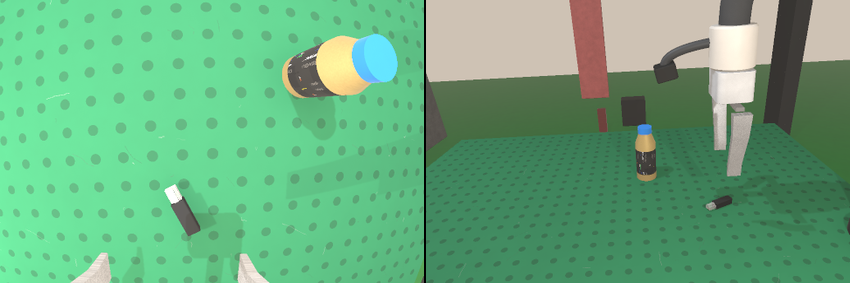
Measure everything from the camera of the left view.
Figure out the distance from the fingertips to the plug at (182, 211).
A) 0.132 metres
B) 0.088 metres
B) 0.088 metres
